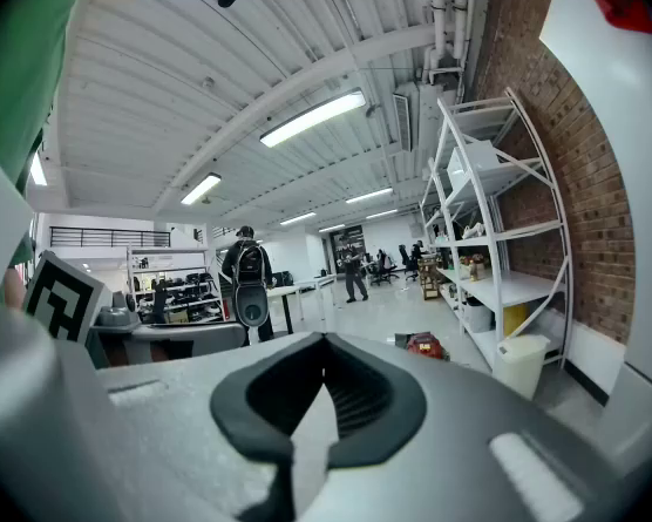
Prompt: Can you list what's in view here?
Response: There are white shelves, a brick wall, ceiling lights, pipes, people, tables, office chairs, a black-and-white marker, a white bin, a red object on the floor and something green at the left edge.

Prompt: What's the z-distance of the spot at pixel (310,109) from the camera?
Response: Roughly 4.4 ft.

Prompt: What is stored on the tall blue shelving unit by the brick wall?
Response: That shelving unit is white, not blue.

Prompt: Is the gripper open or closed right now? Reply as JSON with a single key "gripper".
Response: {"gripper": "closed"}

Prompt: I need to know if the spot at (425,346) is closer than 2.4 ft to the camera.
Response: No.

